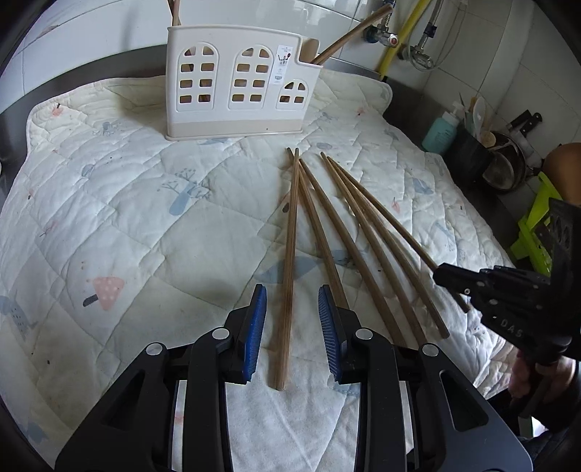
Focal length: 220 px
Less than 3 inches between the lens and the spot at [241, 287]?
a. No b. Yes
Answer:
a
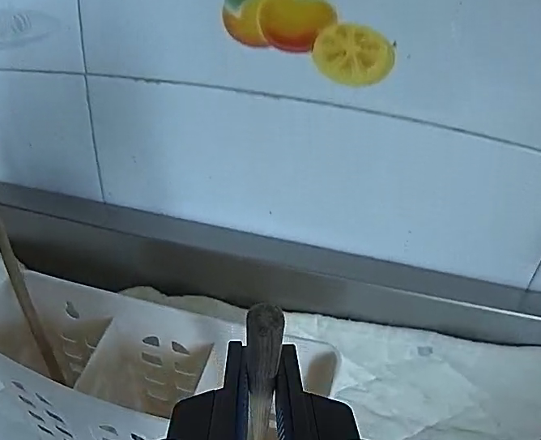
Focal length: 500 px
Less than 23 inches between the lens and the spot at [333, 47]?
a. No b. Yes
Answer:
b
